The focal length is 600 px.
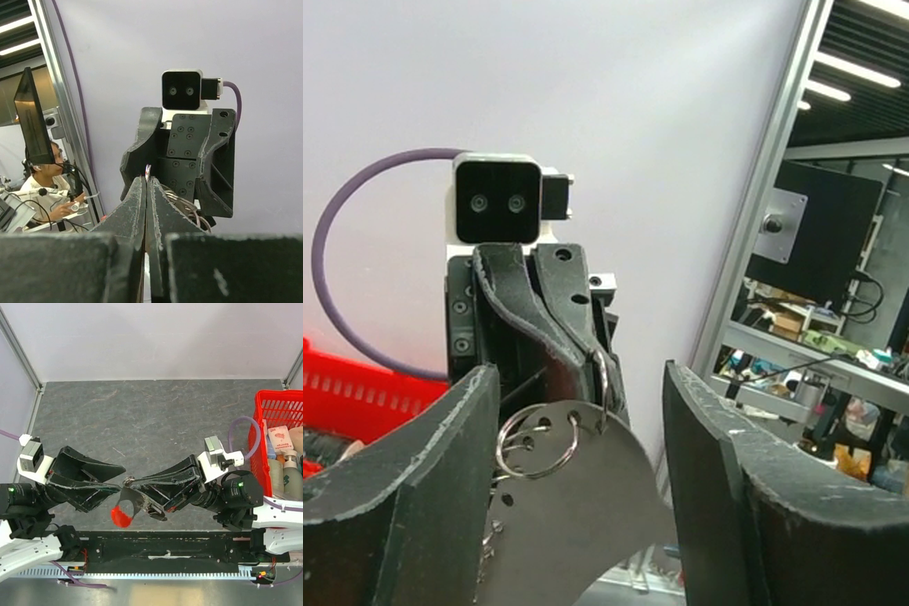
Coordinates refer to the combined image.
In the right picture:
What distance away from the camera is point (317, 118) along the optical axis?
76.7cm

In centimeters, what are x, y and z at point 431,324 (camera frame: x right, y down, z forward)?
(-25.0, 3.1, 84.3)

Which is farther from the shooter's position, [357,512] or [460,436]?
[460,436]

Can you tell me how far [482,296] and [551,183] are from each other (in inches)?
3.06

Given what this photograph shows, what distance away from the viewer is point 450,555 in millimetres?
91

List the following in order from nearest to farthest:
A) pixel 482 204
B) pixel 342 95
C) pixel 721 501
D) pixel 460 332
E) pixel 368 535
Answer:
pixel 368 535
pixel 721 501
pixel 460 332
pixel 482 204
pixel 342 95

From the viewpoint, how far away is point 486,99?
2.605ft

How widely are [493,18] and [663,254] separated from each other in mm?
391

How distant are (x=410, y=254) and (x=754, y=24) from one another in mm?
574

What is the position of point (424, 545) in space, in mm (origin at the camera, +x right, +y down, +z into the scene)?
(-24, 32, 77)

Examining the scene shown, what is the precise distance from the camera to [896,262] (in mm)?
5521

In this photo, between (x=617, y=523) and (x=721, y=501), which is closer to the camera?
(x=721, y=501)

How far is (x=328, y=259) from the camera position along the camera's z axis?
31.73 inches

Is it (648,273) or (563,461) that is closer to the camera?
(563,461)

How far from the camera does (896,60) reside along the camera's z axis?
4.284m

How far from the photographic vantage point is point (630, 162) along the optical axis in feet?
2.751

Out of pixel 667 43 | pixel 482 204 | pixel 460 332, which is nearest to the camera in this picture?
pixel 460 332

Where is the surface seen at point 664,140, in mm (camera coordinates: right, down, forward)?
(81, -228, 840)

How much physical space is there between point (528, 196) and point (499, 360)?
92 mm

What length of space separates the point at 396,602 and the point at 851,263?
3.244 ft

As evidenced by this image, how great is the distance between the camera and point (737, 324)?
1002 mm

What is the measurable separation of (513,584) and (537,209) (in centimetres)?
18.8

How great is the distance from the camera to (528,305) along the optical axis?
23.2 centimetres
